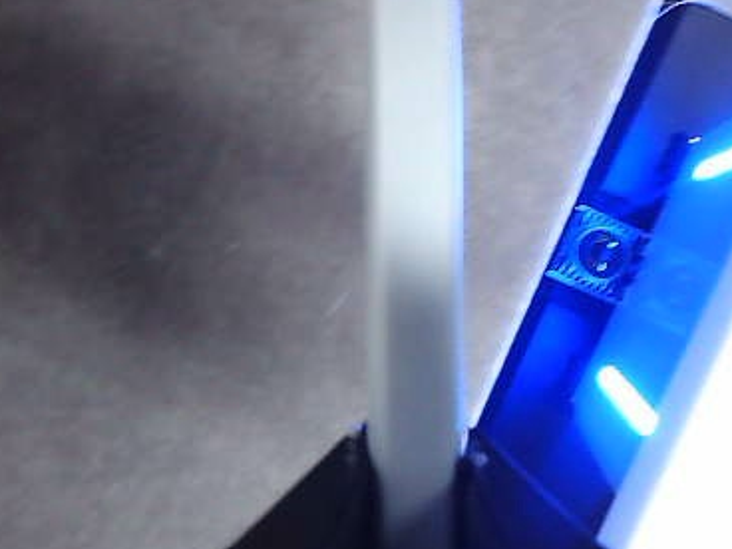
Query: From the camera, how far is the point at (701, 136)?
[A] 181 centimeters
[B] 60 centimeters
[C] 87 centimeters
[D] 125 centimeters
Result: C
Query: Find out if the point at (719, 80) is farther than 50 centimeters from the camera
[A] Yes
[B] No
Result: A
Query: At what distance from the camera does the point at (357, 136) appear?
[A] 12 centimeters
[B] 23 centimeters
Result: B
Query: How far away from the viewer does the point at (172, 201) sit?
[A] 8 centimeters
[B] 14 centimeters
[C] 23 centimeters
Result: C
